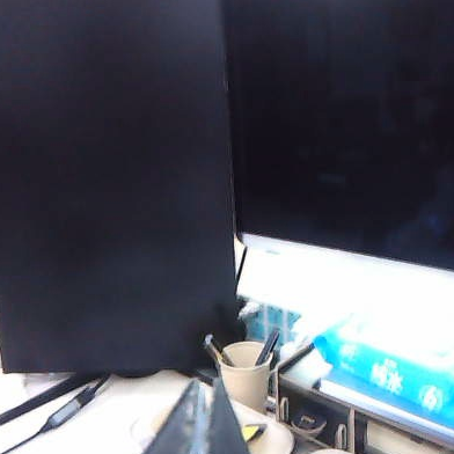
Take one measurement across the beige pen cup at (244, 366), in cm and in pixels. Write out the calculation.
Physical size ≈ 8.1 cm
Opposite edges: (240, 402), (247, 342)
Size in the image = √((247 - 240)² + (402 - 342)²) = 60 px
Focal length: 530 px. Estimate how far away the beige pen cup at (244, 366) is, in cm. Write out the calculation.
Depth = focal length · physical size / size in the image = 530 · 8.1 / 60 = 71.5 cm
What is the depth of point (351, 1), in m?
0.583
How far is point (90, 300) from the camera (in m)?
0.780
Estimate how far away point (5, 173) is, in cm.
74.7
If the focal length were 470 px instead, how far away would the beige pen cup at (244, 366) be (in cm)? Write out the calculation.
Depth = focal length · physical size / size in the image = 470 · 8.1 / 60 = 63.5 cm
